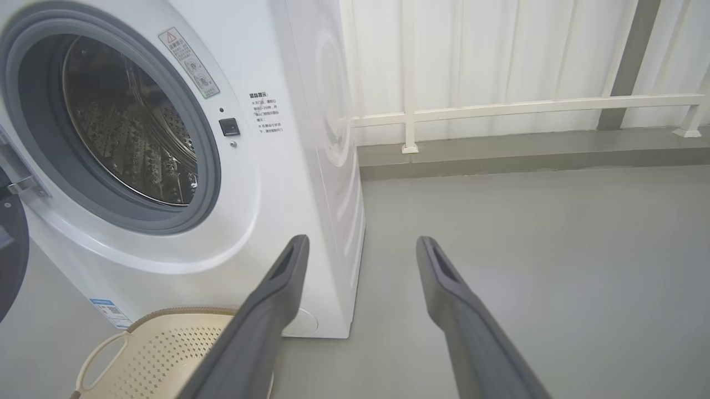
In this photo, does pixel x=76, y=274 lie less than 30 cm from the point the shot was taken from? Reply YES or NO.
NO

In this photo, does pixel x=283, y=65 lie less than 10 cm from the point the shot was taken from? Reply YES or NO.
NO

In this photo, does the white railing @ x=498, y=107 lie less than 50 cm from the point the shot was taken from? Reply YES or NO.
NO

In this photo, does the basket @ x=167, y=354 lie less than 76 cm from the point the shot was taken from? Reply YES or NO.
YES

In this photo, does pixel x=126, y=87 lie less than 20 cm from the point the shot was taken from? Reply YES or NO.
NO

